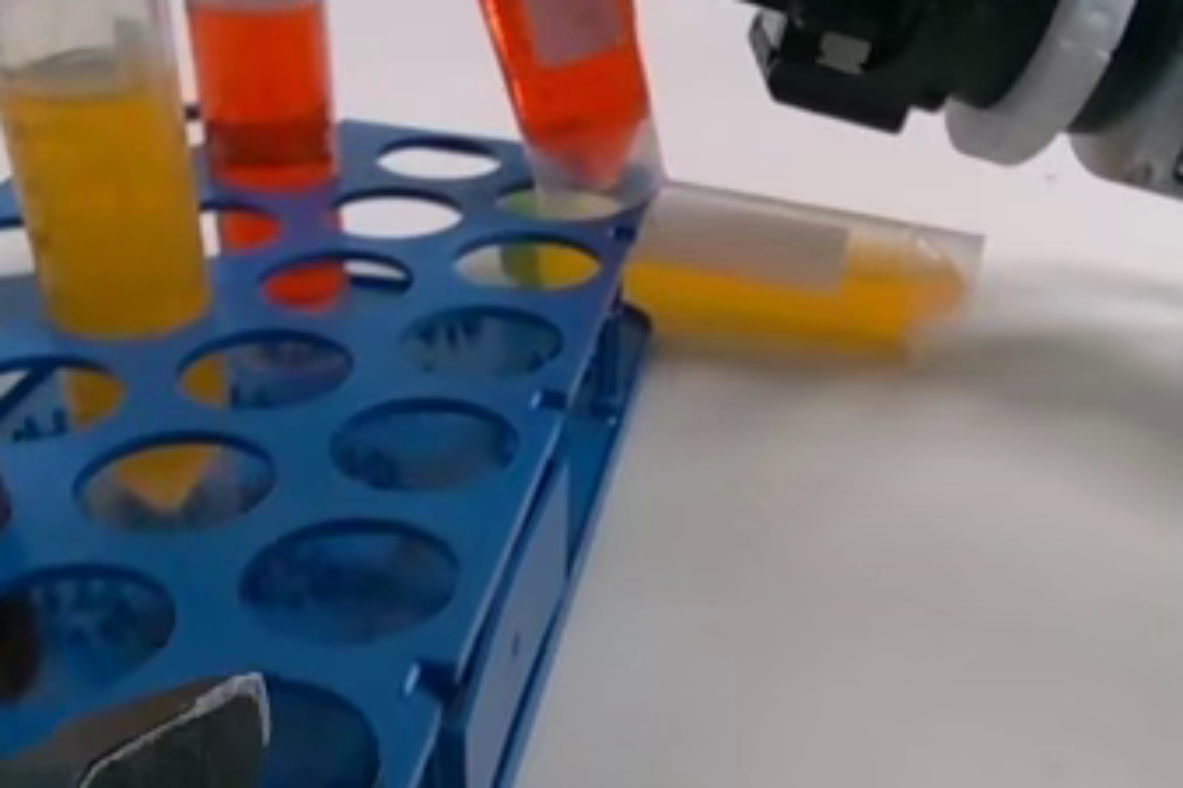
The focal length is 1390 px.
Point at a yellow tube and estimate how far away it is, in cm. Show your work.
Pixel: (799, 295)
Edge pixels: (788, 350), (812, 208)
Apparent size = √((812 - 788)² + (350 - 208)²) = 144 px
Real size ≈ 3.6 cm
Depth = focal length × real size / apparent size = 1390 × 3.6 / 144 = 34.8 cm
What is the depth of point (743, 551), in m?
0.269
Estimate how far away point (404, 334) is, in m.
0.241
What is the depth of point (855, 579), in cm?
26.2
